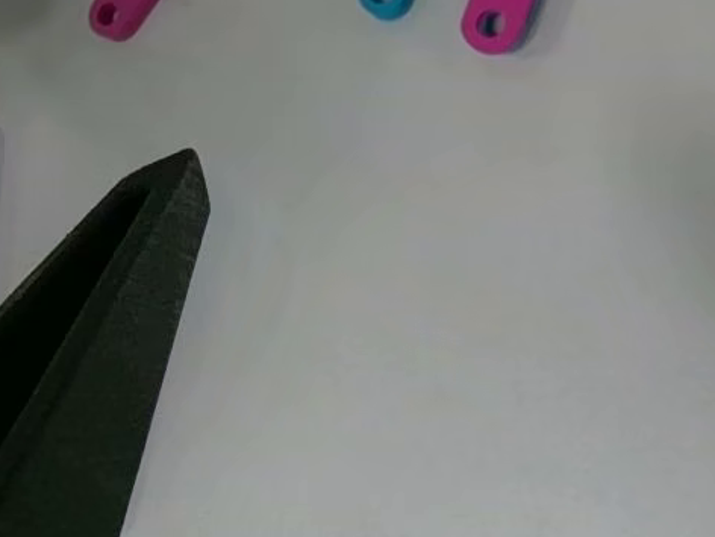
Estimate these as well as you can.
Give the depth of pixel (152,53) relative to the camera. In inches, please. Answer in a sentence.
It's about 14.7 inches away.
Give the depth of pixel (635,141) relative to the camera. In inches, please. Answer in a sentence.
It's about 11.5 inches away.
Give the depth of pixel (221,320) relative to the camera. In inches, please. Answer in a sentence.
It's about 13.6 inches away.
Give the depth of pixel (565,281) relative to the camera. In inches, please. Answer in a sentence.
It's about 11.7 inches away.
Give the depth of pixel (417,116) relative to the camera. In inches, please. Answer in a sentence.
It's about 12.8 inches away.
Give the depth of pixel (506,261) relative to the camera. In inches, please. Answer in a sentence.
It's about 12.0 inches away.
